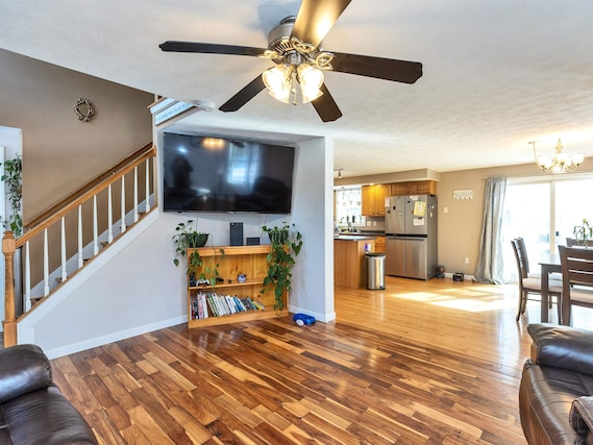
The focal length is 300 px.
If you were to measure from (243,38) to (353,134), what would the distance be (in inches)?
83.1

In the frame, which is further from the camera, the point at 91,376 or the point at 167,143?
the point at 167,143

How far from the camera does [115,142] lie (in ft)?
13.6

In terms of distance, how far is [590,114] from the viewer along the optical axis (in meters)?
2.63

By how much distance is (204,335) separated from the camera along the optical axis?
3171 millimetres

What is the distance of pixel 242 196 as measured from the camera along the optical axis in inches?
143

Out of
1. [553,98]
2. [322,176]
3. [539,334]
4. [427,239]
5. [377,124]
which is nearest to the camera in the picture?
[539,334]

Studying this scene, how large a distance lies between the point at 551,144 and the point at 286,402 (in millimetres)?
4334

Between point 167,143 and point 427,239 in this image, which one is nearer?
point 167,143

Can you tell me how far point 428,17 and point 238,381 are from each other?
8.28 ft

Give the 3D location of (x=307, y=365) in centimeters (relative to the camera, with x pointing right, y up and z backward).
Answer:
(10, -118, -250)

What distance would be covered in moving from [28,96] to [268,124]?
2826 mm

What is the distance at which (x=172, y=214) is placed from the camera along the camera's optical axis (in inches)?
137

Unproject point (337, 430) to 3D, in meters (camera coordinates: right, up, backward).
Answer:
(0.23, -1.19, -1.71)

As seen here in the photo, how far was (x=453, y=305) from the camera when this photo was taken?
4.08 metres

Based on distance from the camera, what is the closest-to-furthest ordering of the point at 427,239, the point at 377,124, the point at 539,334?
the point at 539,334 → the point at 377,124 → the point at 427,239

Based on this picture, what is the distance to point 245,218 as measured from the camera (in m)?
4.04

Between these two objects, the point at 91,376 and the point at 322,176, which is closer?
the point at 91,376

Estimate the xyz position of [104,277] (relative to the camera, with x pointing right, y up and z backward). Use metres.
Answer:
(-1.85, -0.53, -3.01)

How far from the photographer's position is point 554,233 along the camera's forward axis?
493 cm

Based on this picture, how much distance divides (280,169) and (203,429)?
2752mm

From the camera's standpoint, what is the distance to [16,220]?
3.39 metres

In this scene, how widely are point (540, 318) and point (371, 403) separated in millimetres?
2779
